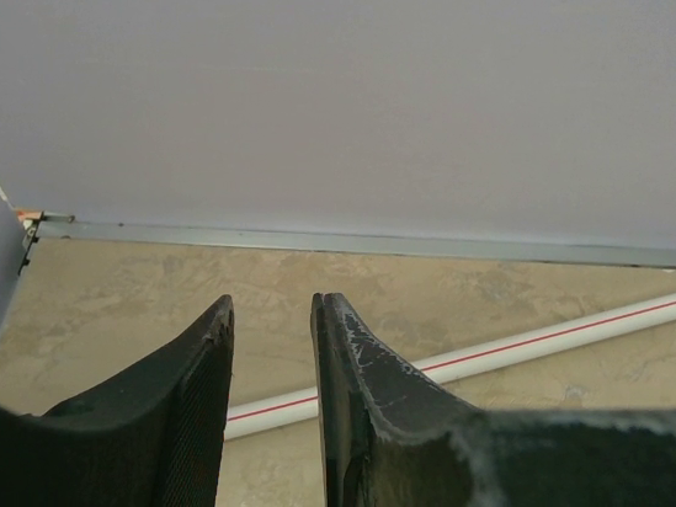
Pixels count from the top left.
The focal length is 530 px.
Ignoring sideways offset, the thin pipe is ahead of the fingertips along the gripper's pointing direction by 10 centimetres.
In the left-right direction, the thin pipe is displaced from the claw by 2 centimetres left.
